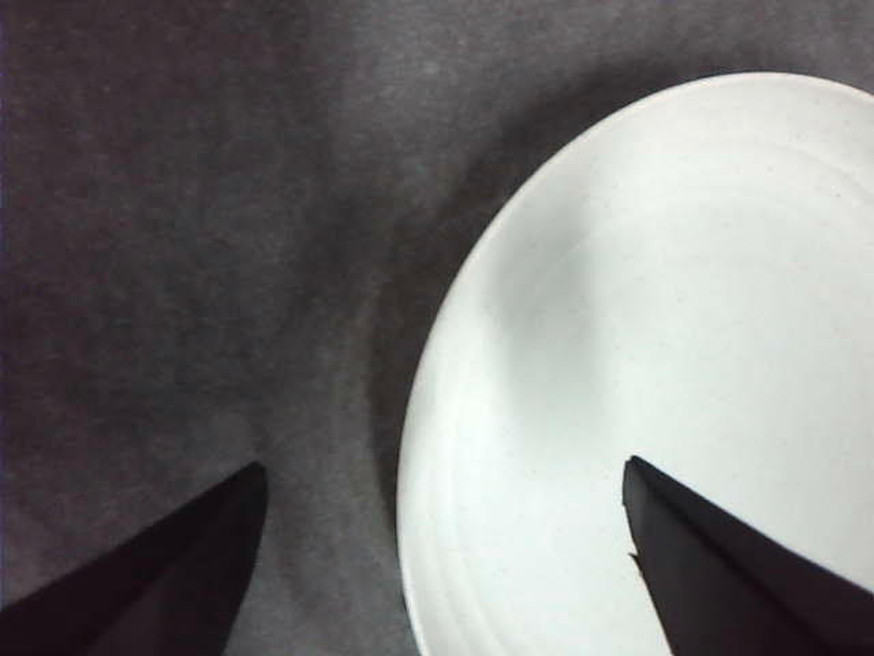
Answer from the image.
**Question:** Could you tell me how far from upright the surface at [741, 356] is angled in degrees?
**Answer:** 88°

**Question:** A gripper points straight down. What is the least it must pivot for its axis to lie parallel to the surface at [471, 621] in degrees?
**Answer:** 49°

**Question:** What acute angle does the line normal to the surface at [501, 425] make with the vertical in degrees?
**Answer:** 20°

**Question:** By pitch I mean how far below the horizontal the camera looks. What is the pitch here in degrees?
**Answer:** 76°

